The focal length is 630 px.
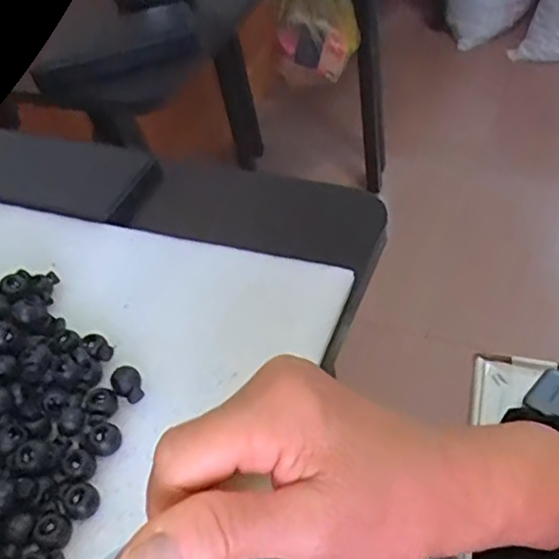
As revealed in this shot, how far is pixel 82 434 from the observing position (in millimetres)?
312

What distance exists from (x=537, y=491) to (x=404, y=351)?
1.067 meters

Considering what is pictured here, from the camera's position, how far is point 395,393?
134.6 cm

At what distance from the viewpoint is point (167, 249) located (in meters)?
0.405

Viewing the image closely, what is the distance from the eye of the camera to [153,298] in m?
0.379

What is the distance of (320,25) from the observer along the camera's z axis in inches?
44.05

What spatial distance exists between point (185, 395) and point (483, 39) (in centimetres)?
170.7

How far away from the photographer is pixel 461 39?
5.941ft

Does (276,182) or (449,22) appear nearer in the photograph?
(276,182)

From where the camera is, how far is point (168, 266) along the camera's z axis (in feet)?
1.299

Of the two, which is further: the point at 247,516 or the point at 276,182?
the point at 276,182

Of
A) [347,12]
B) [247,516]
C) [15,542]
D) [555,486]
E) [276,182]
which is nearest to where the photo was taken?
[247,516]

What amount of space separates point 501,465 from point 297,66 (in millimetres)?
1049

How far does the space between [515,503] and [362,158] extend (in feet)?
4.167

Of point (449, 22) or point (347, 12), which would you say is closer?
point (347, 12)

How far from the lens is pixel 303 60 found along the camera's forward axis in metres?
1.173

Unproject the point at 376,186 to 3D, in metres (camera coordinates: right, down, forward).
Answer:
(0.225, -0.217, 1.464)

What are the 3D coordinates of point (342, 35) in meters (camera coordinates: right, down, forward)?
(0.115, -0.447, 1.144)

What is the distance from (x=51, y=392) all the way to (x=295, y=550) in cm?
17.0

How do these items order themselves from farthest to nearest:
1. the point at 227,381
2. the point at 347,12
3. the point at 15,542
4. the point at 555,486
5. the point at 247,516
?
the point at 347,12 → the point at 227,381 → the point at 15,542 → the point at 555,486 → the point at 247,516

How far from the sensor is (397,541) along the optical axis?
0.731ft

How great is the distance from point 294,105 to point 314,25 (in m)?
0.367

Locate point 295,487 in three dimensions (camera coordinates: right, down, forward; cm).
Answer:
(0.6, 6.9, 21.3)
